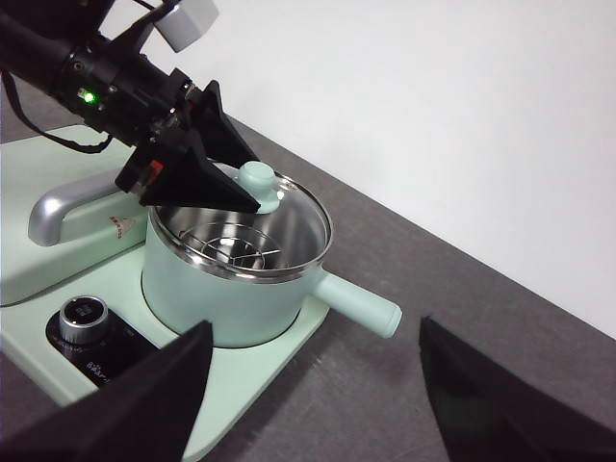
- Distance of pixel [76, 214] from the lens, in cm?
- roughly 37.0 centimeters
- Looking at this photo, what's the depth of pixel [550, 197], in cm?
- roughly 65.9 centimeters
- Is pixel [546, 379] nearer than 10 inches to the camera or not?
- no
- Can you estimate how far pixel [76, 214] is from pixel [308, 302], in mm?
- roughly 225 millimeters
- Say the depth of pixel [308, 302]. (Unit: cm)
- roughly 44.0 centimeters
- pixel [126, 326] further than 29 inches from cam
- no
